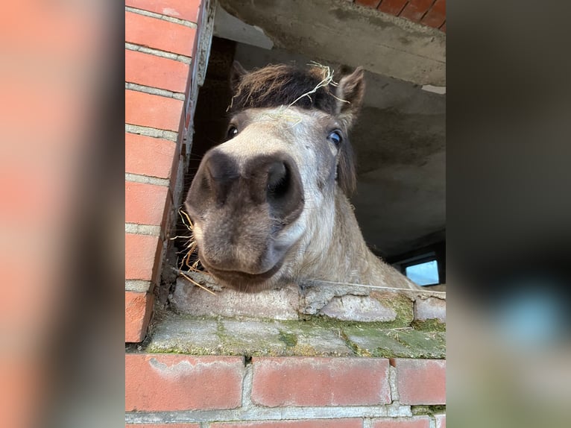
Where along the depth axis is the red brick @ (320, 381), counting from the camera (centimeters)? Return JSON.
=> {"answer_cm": 62.1}
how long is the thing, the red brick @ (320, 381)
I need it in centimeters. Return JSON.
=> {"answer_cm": 21.0}
